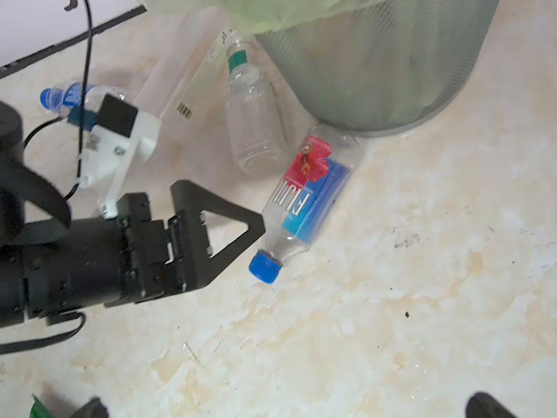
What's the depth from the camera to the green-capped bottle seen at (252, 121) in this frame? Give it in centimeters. Roughly 39.9 centimeters.
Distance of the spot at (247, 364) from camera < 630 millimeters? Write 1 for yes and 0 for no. 1
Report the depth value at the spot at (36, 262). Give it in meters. Depth: 0.215 meters.
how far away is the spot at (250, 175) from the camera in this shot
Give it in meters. It's roughly 0.446 meters from the lens.
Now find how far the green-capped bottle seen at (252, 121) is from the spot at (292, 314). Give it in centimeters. It comes to 20.0 centimeters.
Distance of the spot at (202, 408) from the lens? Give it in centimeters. The camera is 40.3 centimeters from the spot at (202, 408).
